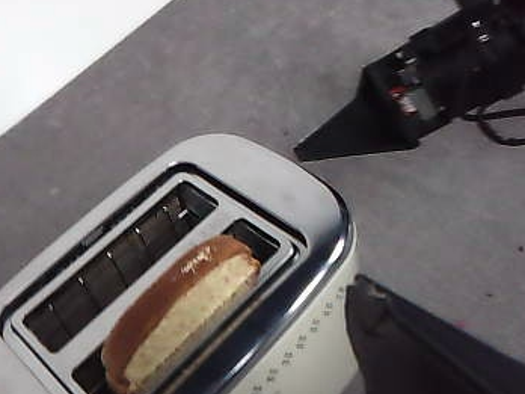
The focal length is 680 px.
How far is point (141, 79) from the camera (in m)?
0.83
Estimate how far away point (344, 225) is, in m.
0.41
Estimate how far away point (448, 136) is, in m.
0.67
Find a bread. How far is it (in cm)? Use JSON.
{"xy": [192, 296], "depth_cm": 35.8}
